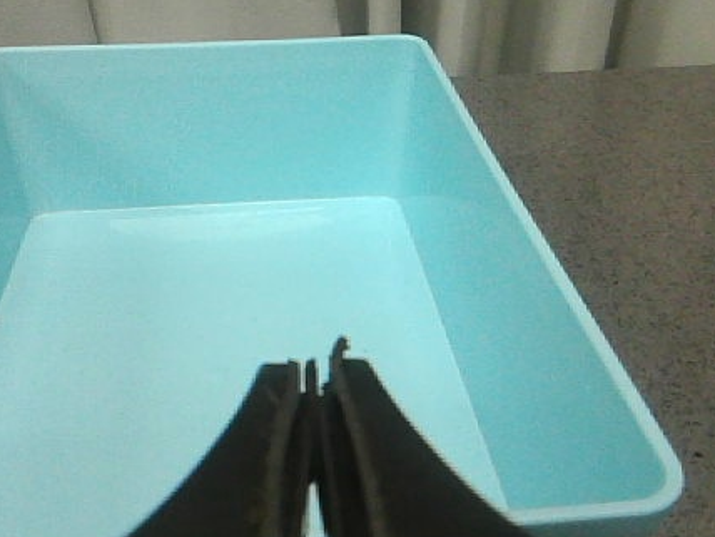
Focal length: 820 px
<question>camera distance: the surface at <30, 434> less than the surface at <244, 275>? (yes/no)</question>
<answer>yes</answer>
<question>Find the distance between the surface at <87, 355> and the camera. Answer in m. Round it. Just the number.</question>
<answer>0.38</answer>
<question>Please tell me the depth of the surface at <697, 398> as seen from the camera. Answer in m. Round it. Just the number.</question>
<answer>0.37</answer>
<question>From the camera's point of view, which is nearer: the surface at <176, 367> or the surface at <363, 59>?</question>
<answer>surface at <176, 367></answer>
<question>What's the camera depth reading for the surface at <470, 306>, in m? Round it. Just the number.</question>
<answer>0.36</answer>
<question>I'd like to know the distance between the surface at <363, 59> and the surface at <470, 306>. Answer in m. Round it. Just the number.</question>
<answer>0.16</answer>
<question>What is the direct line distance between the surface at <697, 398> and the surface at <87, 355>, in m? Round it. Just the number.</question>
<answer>0.27</answer>
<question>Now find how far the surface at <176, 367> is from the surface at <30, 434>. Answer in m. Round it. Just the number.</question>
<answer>0.07</answer>
